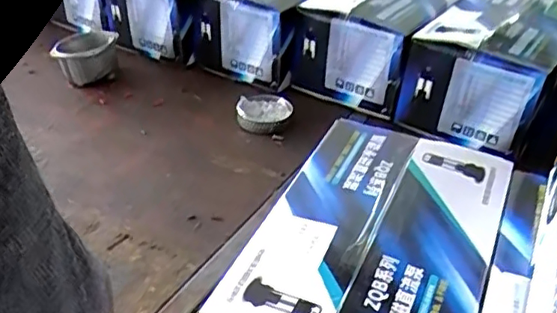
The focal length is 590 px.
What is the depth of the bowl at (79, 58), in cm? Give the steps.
Edges: (50, 56), (117, 56)
True span ≈ 14.6 cm
Span in the image = 117 − 50 = 67 px
Distance from the camera = focal length × true span ÷ span in the image = 590 × 14.6 ÷ 67 = 128.6 cm
